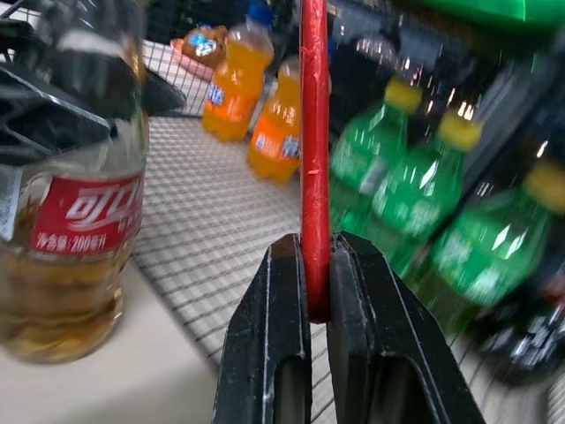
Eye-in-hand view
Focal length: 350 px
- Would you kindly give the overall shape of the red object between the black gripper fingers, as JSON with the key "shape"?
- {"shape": "long thin rod"}
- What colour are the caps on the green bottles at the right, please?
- The caps on the green bottles are yellow.
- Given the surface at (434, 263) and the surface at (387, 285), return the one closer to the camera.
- The surface at (387, 285)
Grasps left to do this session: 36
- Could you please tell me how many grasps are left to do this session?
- There are 36 grasps left to do this session.
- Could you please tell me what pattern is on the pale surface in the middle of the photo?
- A grid of dark lines
